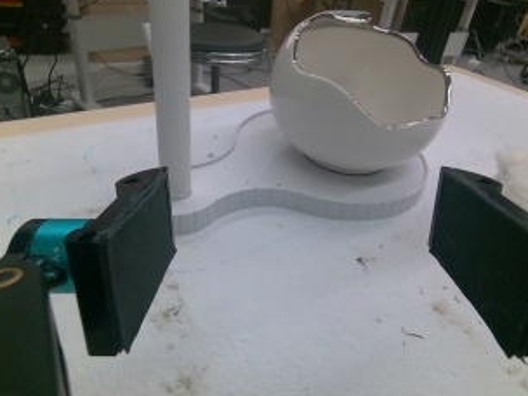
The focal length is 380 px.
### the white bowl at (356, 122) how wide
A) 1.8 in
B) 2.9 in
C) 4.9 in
C

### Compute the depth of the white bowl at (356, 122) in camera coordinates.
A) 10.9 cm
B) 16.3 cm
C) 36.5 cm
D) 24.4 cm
D

